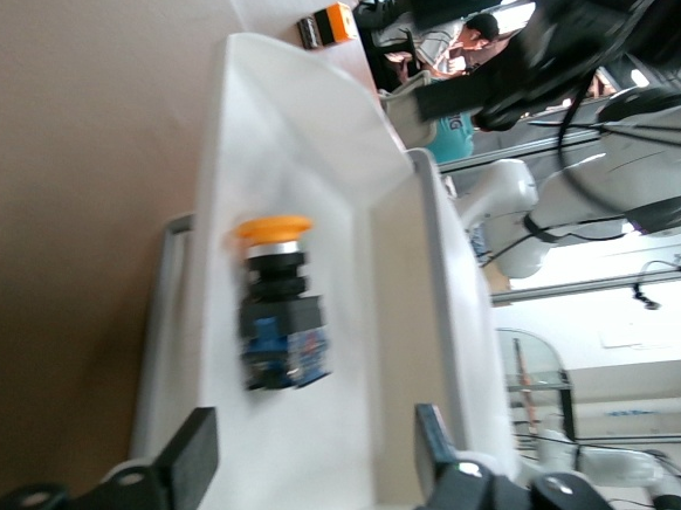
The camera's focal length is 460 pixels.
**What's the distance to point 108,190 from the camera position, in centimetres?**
about 42.1 centimetres

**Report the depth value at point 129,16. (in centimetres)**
about 48.4 centimetres

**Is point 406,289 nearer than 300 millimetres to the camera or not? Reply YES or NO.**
NO

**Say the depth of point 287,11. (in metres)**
about 0.909 metres

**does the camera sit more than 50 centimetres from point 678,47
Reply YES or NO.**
NO

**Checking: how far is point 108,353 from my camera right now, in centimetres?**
about 39.3 centimetres

